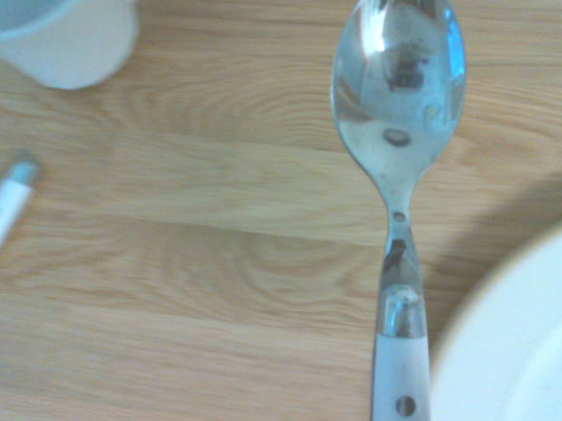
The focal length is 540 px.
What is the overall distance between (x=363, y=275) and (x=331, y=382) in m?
0.060

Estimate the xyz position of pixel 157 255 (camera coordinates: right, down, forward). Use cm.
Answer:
(-6.9, 2.5, 30.2)

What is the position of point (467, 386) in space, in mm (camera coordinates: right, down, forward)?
(90, 86, 264)

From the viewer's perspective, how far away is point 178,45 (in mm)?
315

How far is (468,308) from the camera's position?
0.874 ft

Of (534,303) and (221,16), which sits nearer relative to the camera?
(534,303)

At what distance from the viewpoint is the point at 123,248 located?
0.994 feet

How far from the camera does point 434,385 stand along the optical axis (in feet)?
0.861

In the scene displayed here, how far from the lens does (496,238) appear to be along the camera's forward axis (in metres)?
0.294

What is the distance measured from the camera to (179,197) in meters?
0.305

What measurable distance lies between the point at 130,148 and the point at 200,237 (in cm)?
6.6

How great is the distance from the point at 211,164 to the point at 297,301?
0.091 meters

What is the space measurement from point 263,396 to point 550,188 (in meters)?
0.192

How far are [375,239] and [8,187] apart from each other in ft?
0.664

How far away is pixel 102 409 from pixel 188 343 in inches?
2.25

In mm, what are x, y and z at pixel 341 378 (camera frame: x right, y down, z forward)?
(32, 90, 290)

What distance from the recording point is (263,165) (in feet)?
1.000

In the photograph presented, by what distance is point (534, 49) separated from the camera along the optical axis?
305 millimetres

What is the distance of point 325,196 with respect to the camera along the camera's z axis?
301 mm
